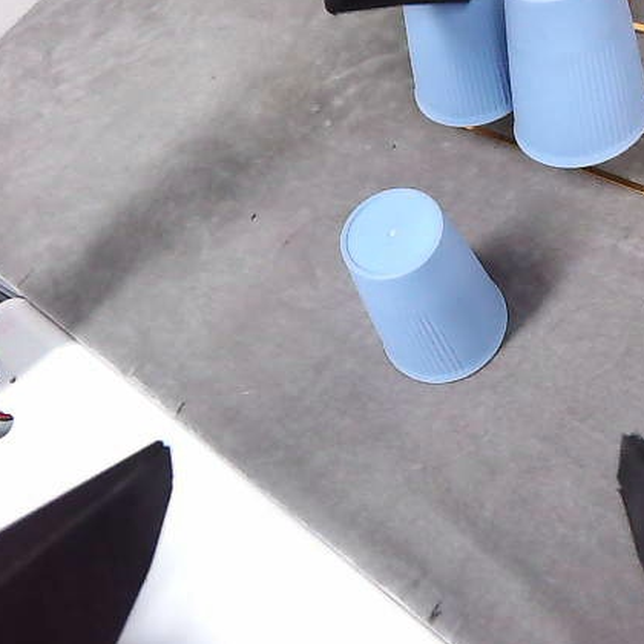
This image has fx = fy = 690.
1. What's the blue cup seen at (436, 308)'s width? (in centimetres) Digits only.
6.6
2. Camera distance of the blue cup seen at (436, 308)? (in centimetres) Digits only.
36.6
